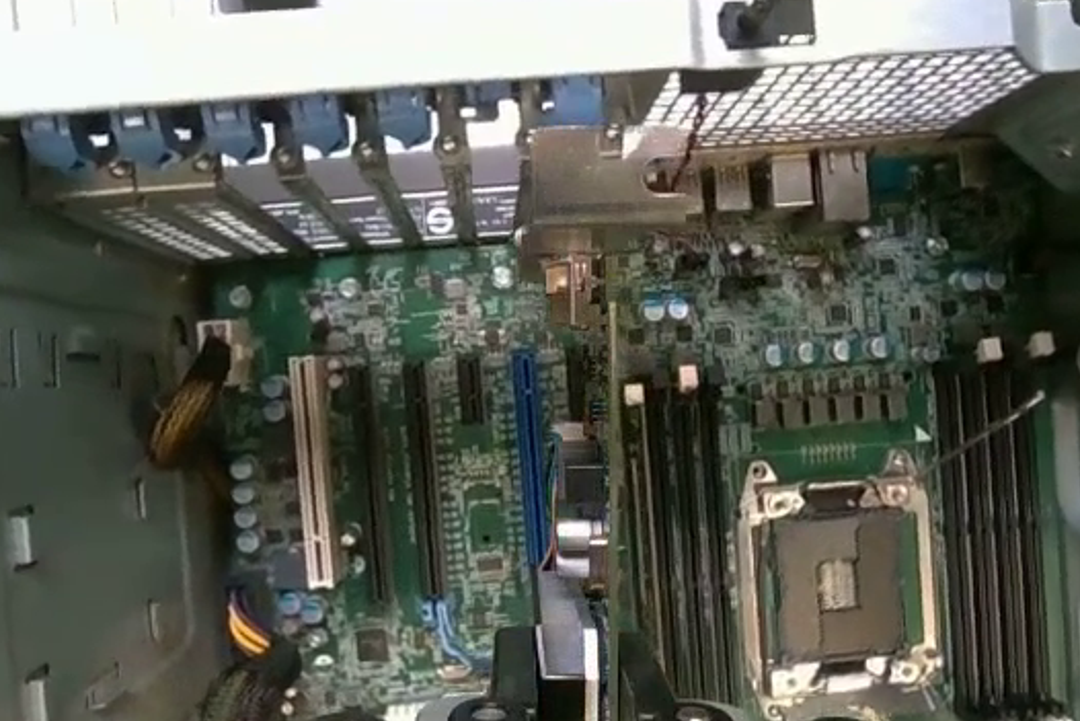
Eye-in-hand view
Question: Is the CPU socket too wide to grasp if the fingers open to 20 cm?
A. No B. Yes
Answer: A.

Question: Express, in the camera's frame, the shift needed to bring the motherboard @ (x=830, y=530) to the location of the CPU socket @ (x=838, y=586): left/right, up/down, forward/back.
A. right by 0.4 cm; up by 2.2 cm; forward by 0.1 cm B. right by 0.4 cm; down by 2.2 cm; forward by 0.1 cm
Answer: B.

